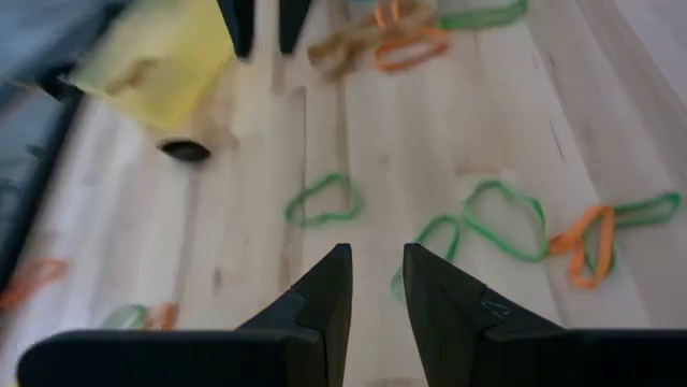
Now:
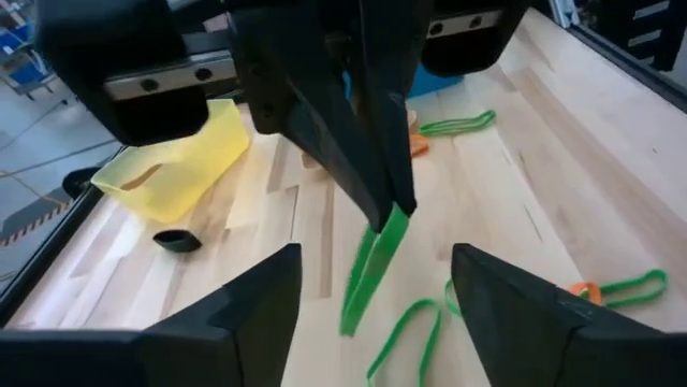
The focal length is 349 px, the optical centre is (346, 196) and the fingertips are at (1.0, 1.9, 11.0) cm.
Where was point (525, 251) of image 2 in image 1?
[546, 169]
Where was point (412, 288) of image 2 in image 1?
[431, 204]
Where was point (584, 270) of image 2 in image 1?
[601, 191]
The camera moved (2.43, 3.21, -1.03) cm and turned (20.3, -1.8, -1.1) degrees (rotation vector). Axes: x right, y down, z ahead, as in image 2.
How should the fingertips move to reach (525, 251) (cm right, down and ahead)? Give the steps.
In image 1: (546, 169)
Lens distortion: small
With the camera's turn undone = (546, 169) rotated by (-20.3, 1.8, 1.1) degrees = (568, 300)
Disparity in y = 300 - 251 = 49 px
Pixels from centre = 300 - 196 = 104 px
Depth = (focal length * move down - pixels from centre * move ahead) / disparity = (349 * 3.21 - 104 * (-1.03)) / 49 = (1120.29 - (-107.12)) / 49 = 1227.41 / 49 = 25.0 cm
Right of the camera = (x - centre x) * depth / focal length = (525 - 346) * 25.0 / 349 = 12.8 cm
Down from the camera = (y - centre y) * depth / focal length = (251 - 196) * 25.0 / 349 = 3.9 cm
From the fingertips = (right, down, depth) - fingertips = (12.8, 3.9, 25.0) - (1.0, 1.9, 11.0) = (11.8, 2.0, 14.0) cm
Is that point where the fingertips would close? no
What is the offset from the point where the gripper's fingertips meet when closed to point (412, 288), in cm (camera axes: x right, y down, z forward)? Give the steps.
In image 1: (431, 204)
Lens distortion: small
With the camera's turn undone = (431, 204) rotated by (-20.3, 1.8, 1.1) degrees = (448, 337)
Disparity in y = 337 - 288 = 49 px
Pixels from centre = 337 - 196 = 141 px
Depth = (focal length * move down - pixels from centre * move ahead) / disparity = (349 * 3.21 - 141 * (-1.03)) / 49 = (1120.29 - (-145.23)) / 49 = 1265.52 / 49 = 25.8 cm
Right of the camera = (x - centre x) * depth / focal length = (412 - 346) * 25.8 / 349 = 4.9 cm
Down from the camera = (y - centre y) * depth / focal length = (288 - 196) * 25.8 / 349 = 6.8 cm
From the fingertips = (right, down, depth) - fingertips = (4.9, 6.8, 25.8) - (1.0, 1.9, 11.0) = (3.9, 4.9, 14.8) cm
Is that point where the fingertips would close? no
